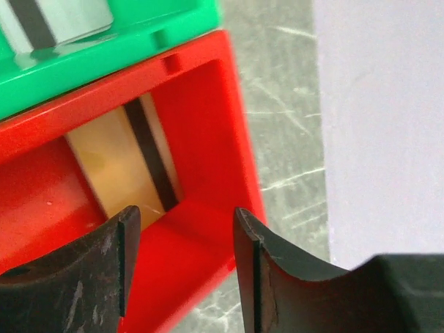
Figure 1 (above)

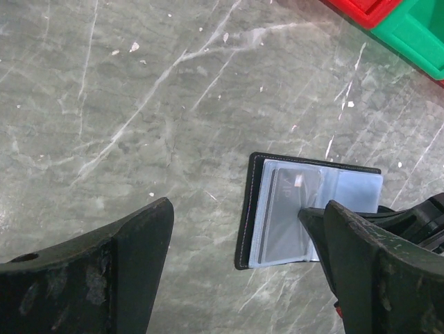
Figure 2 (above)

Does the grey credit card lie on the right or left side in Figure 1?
Left.
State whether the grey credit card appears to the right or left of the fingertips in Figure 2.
Right.
